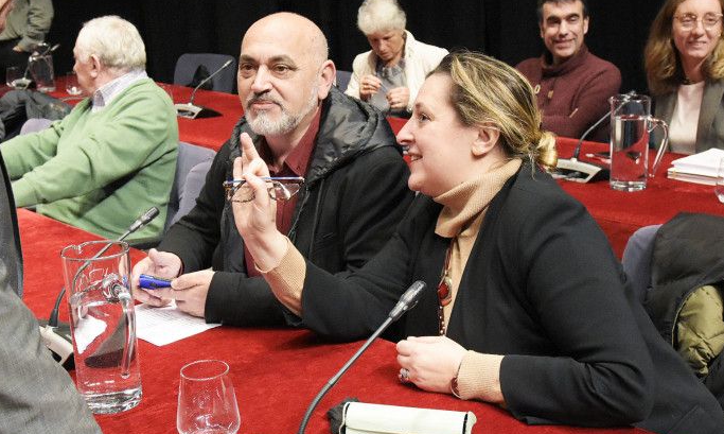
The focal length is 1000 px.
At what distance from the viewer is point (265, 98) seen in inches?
89.1

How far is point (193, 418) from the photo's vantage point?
1.36m

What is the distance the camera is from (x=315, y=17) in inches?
283

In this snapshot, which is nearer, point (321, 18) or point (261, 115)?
point (261, 115)

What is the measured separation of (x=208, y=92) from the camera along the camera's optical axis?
491cm

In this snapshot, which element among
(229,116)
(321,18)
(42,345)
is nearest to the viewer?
(42,345)

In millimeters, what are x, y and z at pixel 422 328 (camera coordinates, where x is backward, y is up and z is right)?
(-1773, -195, 104)

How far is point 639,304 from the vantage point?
172 centimetres

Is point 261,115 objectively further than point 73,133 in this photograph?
No

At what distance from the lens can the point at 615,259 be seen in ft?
5.30

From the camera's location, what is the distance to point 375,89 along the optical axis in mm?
4623

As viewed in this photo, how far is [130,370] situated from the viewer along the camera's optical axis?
1.51 metres

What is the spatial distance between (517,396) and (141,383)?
57 cm

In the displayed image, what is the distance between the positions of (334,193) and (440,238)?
0.43m

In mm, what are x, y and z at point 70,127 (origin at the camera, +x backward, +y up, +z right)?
(-3532, 322, -1056)

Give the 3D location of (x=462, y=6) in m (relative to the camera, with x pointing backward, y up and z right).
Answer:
(-6.15, 1.29, 0.62)

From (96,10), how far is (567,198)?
8428 millimetres

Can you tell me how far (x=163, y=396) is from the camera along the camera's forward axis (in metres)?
1.54

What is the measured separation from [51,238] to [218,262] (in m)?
0.50

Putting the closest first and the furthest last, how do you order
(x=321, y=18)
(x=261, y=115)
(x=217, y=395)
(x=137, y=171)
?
(x=217, y=395) < (x=261, y=115) < (x=137, y=171) < (x=321, y=18)

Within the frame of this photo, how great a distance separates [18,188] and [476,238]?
6.14 ft

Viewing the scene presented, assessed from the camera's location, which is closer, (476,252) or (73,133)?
(476,252)

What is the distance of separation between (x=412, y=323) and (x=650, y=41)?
7.66 ft
